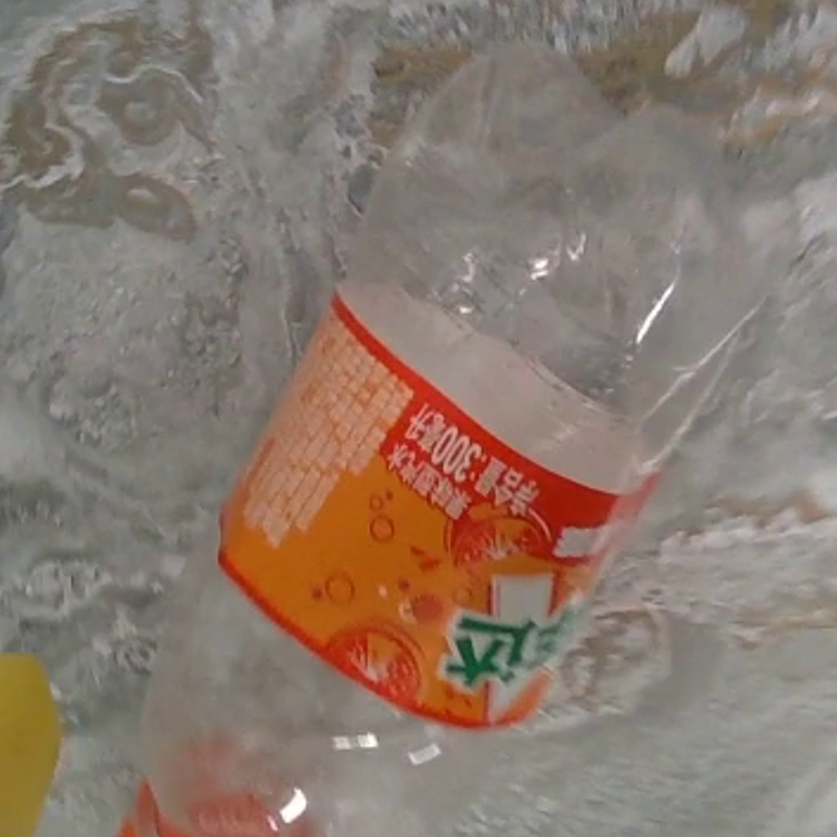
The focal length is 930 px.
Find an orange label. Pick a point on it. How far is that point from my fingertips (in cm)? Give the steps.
Where the fingertips would meet: at (506, 709), depth ≈ 9.3 cm
Orange label: at (430, 560), depth ≈ 12.2 cm
Forward = object depth - fingertip depth = 12.2 - 9.3 = 2.9 cm
Right of the fingertips ≈ -1.0 cm
Down from the fingertips ≈ -0.9 cm
Distance = √(forward² + right² + down²) = √(2.9² + (-1.0)² + (-0.9)²) = 3.2 cm
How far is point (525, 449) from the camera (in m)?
0.118
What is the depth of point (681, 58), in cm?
17.1
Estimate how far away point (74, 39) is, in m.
0.188
